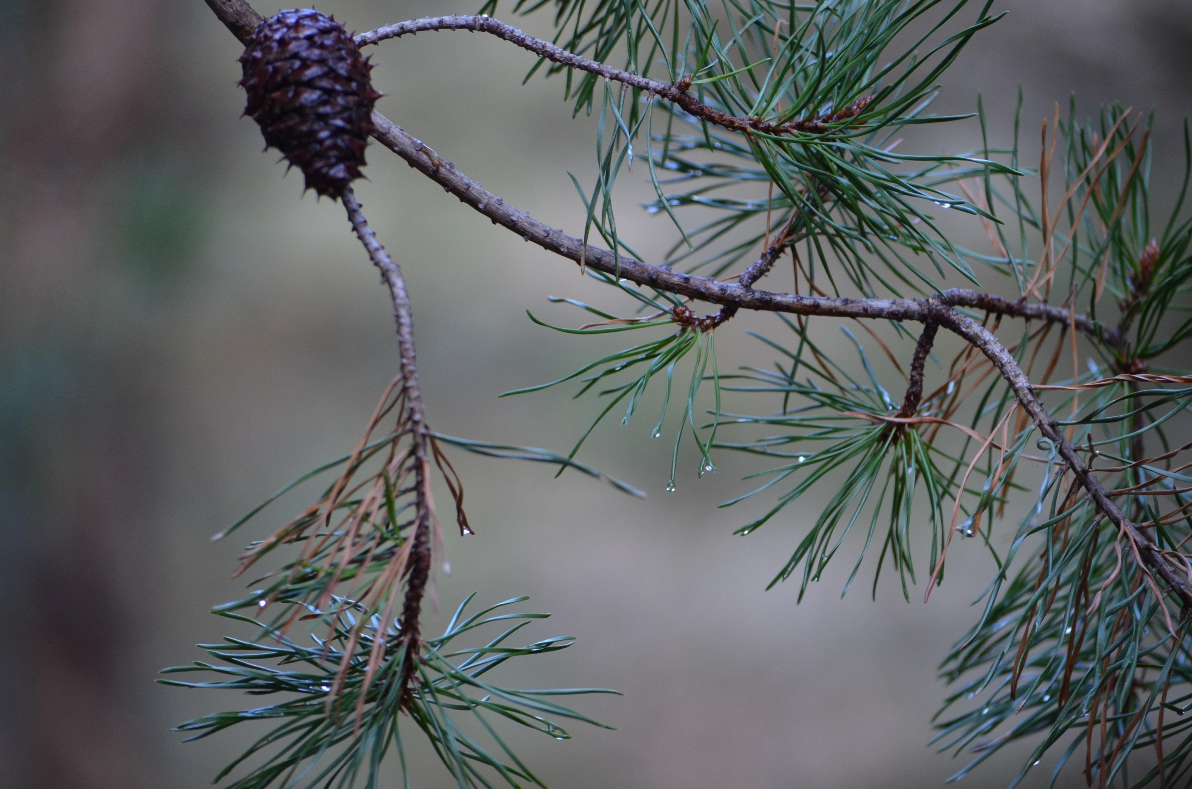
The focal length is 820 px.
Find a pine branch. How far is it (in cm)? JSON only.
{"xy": [416, 434], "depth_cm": 18.3}
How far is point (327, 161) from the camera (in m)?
0.201
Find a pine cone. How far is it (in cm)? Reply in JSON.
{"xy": [311, 97], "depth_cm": 20.3}
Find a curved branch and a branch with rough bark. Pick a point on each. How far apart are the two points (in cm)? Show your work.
Curved branch: pixel (682, 279), depth ~ 25.3 cm
Branch with rough bark: pixel (620, 76), depth ~ 24.5 cm
Gap across the image ~ 6.2 cm
Depth gap = 25.3 - 24.5 = 0.8 cm
Total distance = sqrt(gap across the image**2 + depth gap**2) = sqrt(6.2**2 + 0.8**2) = 6.3 cm
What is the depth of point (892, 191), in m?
0.260
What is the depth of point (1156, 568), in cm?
23.7
